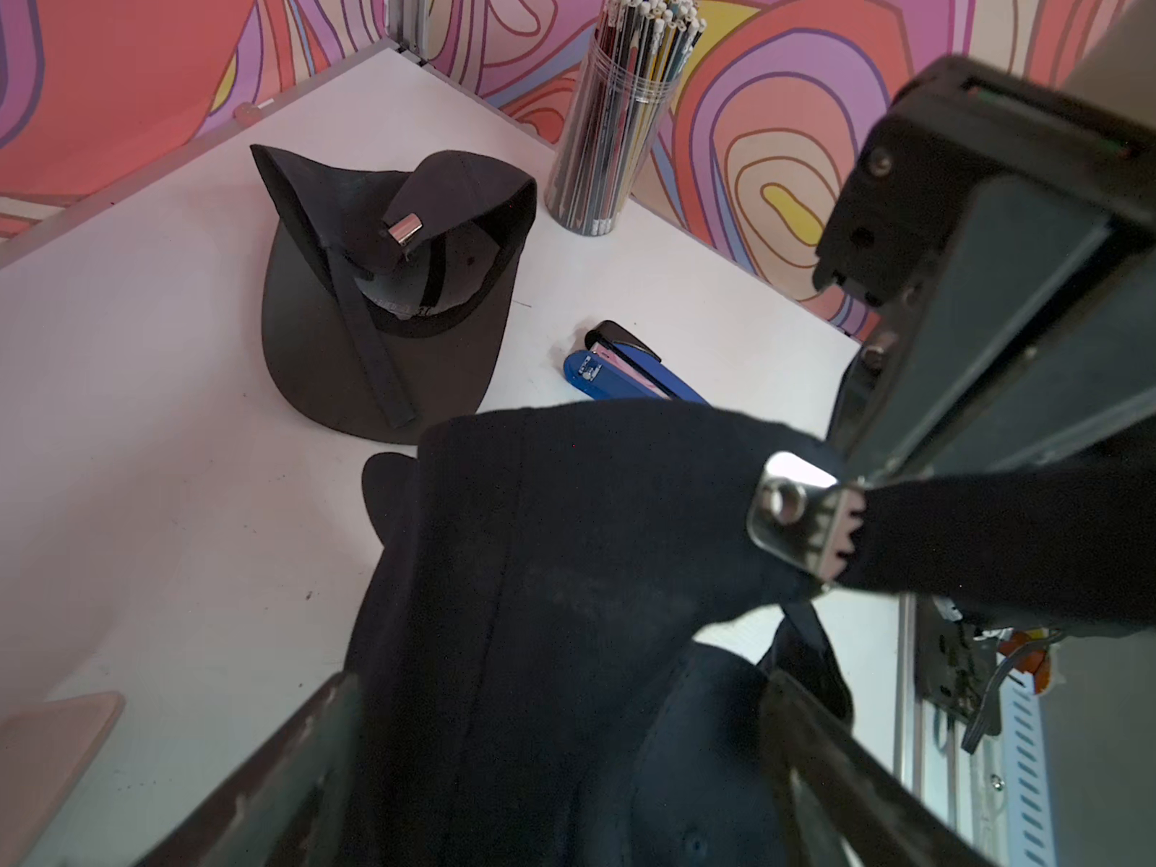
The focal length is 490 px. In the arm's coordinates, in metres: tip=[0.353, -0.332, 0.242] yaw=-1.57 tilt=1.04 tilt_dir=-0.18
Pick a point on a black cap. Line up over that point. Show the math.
Black cap: at (395, 248)
Spot straight below the gripper: (443, 729)
Offset right in the image ≈ -0.071 m
Offset up in the image ≈ 0.274 m
Image right, in the arm's axes = (cos(yaw), sin(yaw)) = (cos(-1.57), sin(-1.57)) = (0.001, -1.000)
Image up, in the arm's axes = (-sin(yaw), cos(yaw)) = (1.000, 0.001)
Move = offset right × image right + offset up × image up = -0.071 × (0.001, -1.000) + 0.274 × (1.000, 0.001) = (0.274, 0.071) m
New position = tip + move = (0.353, -0.332) + (0.274, 0.071) = (0.627, -0.261) m
Distance to move = √(0.274² + 0.071²) = 0.283 m
Lined up already (within 0.02 m)? 0.283 ≥ 0.02, so no
